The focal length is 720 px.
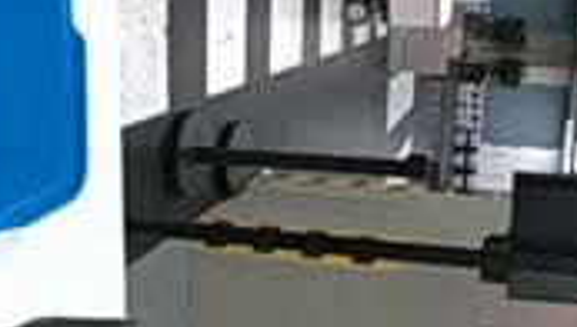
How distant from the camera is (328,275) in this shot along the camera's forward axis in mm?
2688

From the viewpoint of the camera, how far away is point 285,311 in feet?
9.104

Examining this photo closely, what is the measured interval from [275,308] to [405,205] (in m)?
0.718

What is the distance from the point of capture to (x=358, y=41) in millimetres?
5378

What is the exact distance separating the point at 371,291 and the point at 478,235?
0.471m

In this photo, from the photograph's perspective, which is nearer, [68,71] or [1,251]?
[68,71]

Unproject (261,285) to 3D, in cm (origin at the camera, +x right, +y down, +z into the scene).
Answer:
(-8.7, 45.2, 277.8)

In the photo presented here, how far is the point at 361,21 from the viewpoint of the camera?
4951 mm

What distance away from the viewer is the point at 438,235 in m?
2.724

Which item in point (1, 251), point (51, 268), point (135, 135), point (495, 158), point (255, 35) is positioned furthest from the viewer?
point (495, 158)

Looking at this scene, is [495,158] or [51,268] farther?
[495,158]

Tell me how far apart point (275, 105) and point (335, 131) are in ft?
4.483

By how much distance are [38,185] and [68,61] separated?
0.089m

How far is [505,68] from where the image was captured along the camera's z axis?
11.591 meters

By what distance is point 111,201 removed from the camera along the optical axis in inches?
29.56

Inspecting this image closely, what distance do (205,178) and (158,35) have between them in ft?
2.217

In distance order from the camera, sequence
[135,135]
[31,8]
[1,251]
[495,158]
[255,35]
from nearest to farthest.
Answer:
[31,8], [1,251], [135,135], [255,35], [495,158]

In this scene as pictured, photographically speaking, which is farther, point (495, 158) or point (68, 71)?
point (495, 158)

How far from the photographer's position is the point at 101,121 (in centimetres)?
72.2

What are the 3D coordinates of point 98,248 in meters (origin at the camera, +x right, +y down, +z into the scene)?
(-0.179, 0.081, 0.738)

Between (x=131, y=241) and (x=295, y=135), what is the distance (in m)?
1.766

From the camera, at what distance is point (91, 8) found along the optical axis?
682mm

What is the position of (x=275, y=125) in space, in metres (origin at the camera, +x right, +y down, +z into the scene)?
(-0.053, -0.197, 3.689)
